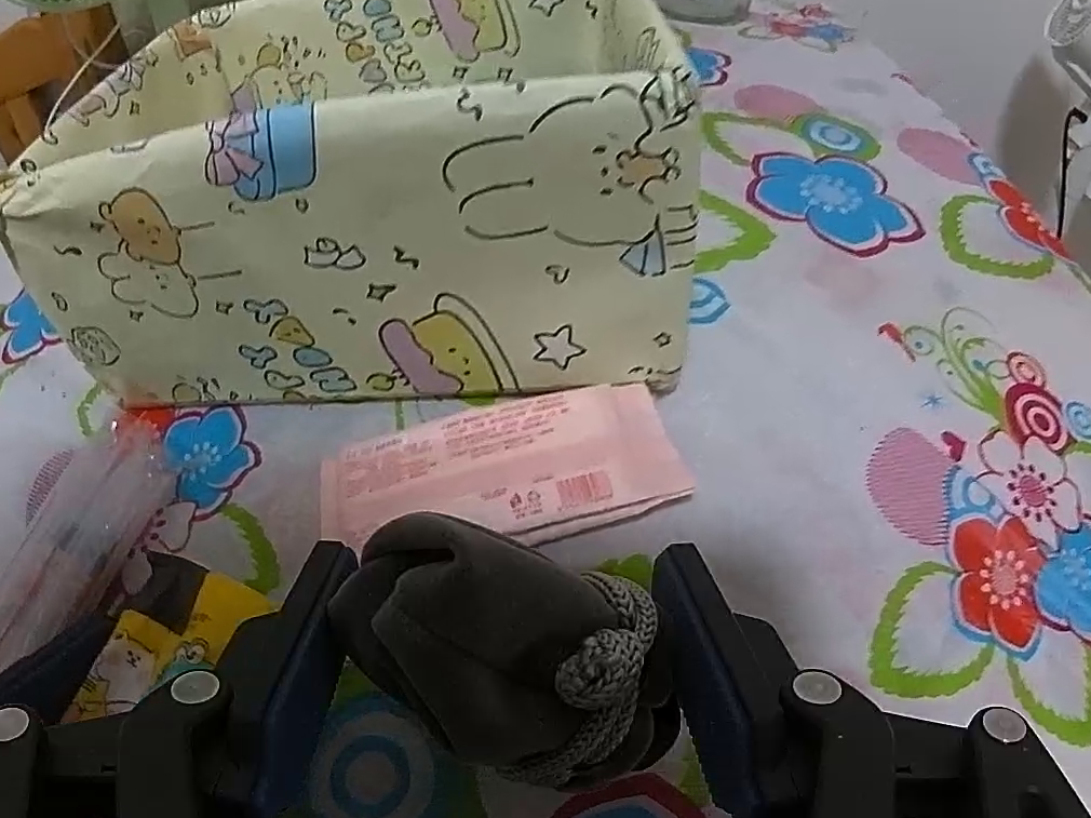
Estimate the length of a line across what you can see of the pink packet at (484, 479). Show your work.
Physical size: about 9.3 cm
Edges: (320, 519), (665, 437)
Apparent size = sqrt((665 - 320)^2 + (519 - 437)^2) = 355 px
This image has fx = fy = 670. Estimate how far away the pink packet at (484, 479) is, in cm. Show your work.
Depth = focal length * physical size / apparent size = 670 * 9.3 / 355 = 17.6 cm
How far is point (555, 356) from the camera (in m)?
0.18
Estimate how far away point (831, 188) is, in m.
0.26
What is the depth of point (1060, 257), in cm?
22.2
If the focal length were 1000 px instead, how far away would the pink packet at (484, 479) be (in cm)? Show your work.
Depth = focal length * physical size / apparent size = 1000 * 9.3 / 355 = 26.2 cm
